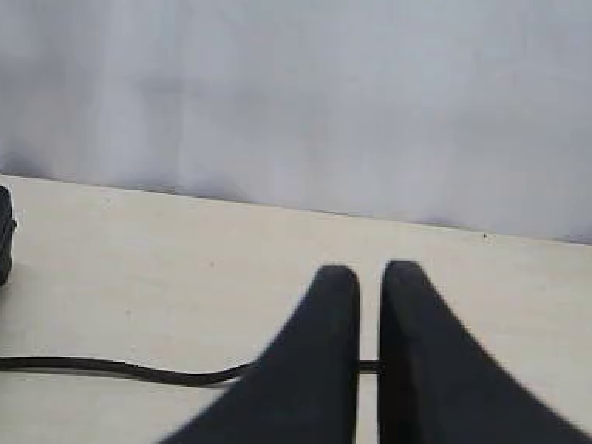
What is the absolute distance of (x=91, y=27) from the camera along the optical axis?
0.665 meters

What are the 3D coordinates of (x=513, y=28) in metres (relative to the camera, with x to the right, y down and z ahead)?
(0.184, -0.163, 0.623)

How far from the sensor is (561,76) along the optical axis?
640 millimetres

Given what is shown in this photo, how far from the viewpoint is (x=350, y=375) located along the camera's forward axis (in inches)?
3.48

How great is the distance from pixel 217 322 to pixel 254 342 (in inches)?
1.39

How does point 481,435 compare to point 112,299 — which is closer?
point 481,435

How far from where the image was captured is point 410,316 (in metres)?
0.097

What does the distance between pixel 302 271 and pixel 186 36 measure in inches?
8.95

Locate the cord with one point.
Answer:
(101, 370)

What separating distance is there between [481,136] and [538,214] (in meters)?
0.099

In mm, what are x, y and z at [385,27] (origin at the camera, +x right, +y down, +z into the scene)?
(76, -166, 635)

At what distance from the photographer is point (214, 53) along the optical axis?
0.665m

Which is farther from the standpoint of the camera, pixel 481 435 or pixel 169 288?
pixel 169 288

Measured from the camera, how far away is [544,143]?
26.48 inches

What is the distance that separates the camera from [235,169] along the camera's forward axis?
2.367 feet

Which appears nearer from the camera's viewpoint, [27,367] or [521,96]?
[27,367]

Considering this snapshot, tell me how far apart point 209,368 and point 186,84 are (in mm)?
282

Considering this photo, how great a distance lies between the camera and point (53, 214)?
2.241 ft
